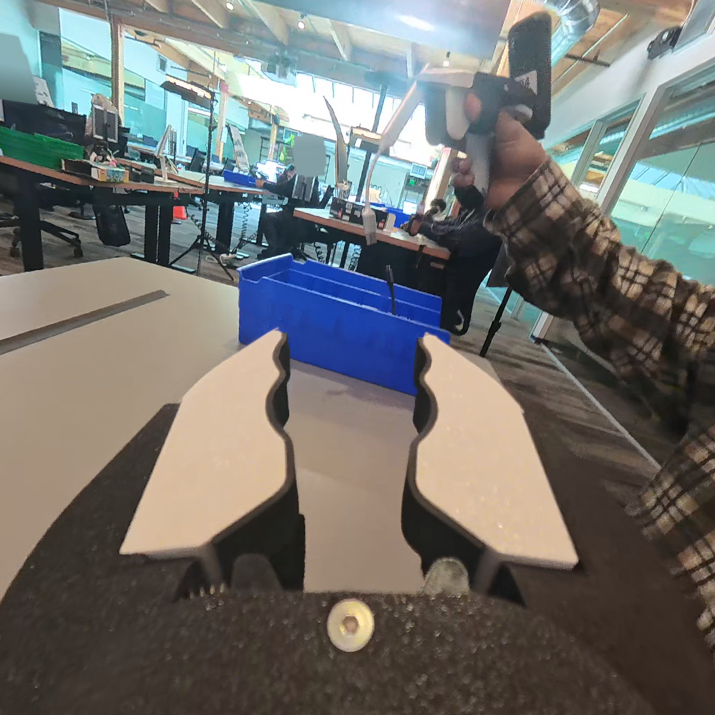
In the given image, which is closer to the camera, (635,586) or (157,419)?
(635,586)

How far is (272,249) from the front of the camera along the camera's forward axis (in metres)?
4.41

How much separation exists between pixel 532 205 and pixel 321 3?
179.97 inches

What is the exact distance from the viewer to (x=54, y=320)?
0.45 metres

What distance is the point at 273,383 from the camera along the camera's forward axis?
0.323 feet

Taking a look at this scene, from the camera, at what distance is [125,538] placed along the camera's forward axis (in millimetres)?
62

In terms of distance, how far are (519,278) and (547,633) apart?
18.88 inches

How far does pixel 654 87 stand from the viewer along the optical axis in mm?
3296

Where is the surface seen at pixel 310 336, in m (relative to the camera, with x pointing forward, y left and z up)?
(0.500, 0.063, 0.027)

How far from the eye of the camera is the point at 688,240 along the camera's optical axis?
2.60m

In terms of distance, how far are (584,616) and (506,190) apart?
0.46m

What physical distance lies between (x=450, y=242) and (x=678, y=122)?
9.102ft

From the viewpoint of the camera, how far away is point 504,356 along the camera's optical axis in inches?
133.90

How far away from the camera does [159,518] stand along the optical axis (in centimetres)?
6.5

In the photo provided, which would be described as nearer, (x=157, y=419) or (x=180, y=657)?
(x=180, y=657)

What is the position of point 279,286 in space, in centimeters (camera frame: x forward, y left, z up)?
(47.6, 10.0, 8.8)
